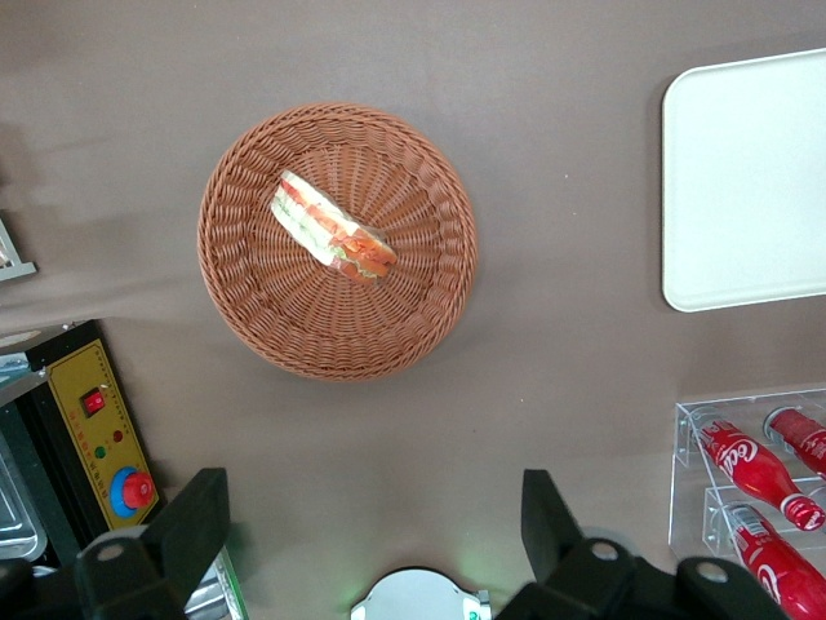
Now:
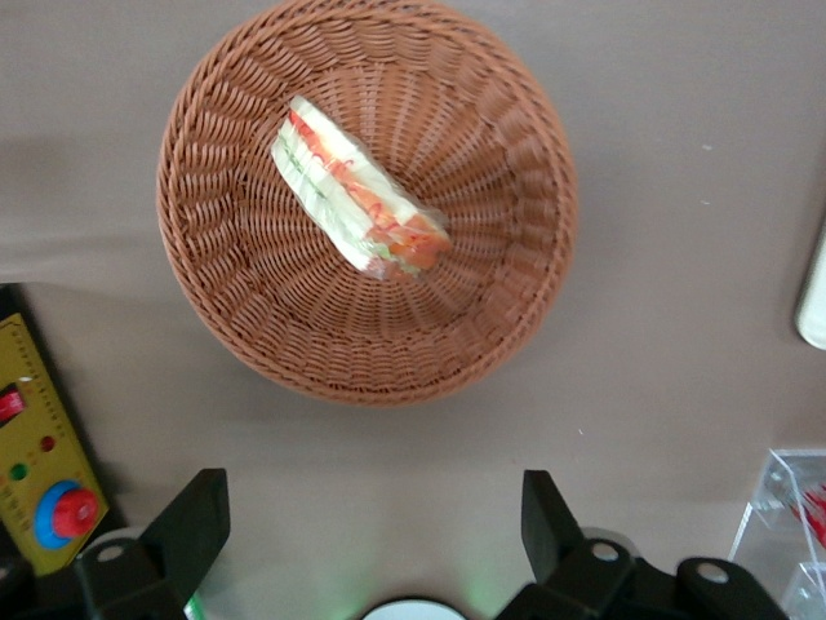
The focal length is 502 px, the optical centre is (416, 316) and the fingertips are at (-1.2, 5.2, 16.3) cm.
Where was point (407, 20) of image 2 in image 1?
[348, 117]
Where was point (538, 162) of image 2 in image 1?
[446, 195]
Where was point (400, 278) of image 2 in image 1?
[366, 287]
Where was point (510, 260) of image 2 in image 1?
[441, 266]
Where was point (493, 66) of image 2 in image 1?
[405, 138]
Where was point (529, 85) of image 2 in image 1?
[429, 147]
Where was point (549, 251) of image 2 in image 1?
[461, 254]
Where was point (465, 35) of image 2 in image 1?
[384, 122]
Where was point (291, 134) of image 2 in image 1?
[282, 194]
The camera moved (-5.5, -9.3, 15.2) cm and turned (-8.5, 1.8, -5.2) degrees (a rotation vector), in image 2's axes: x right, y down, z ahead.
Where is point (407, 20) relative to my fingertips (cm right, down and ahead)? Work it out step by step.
In image 1: (348, 117)
Lens distortion: small
With the camera's turn undone = (348, 117) rotated by (8.5, -1.8, 5.2) degrees = (349, 17)
Shift in x = 349 - 407 = -58 px
Pixels from centre = 349 - 416 = -67 px
Depth = (focal length * move right - pixels from centre * move ahead) / shift = (502 * (-5.5) - (-67) * 15.2) / (-58) = (-2761 - (-1018.4)) / (-58) = -1742.6 / (-58) = 30.0 cm
Right of the camera: about -0.6 cm
Down from the camera: about -17.9 cm
Offset = (right, down, depth) - fingertips = (-0.6, -17.9, 30.0) - (-1.2, 5.2, 16.3) = (0.6, -23.1, 13.7) cm
Between the fingers? no
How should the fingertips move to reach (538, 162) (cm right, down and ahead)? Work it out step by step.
In image 1: (446, 195)
Lens distortion: small
With the camera's turn undone = (446, 195) rotated by (8.5, -1.8, 5.2) degrees = (446, 116)
Shift in x = 446 - 538 = -92 px
Pixels from centre = 446 - 416 = 30 px
Depth = (focal length * move right - pixels from centre * move ahead) / shift = (502 * (-5.5) - 30 * 15.2) / (-92) = (-2761 - 456) / (-92) = -3217 / (-92) = 35.0 cm
Right of the camera = (x - centre x) * depth / focal length = (538 - 416) * 35.0 / 502 = 8.5 cm
Down from the camera = (y - centre y) * depth / focal length = (162 - 316) * 35.0 / 502 = -10.7 cm
Offset = (right, down, depth) - fingertips = (8.5, -10.7, 35.0) - (-1.2, 5.2, 16.3) = (9.7, -15.9, 18.7) cm
Between the fingers? no
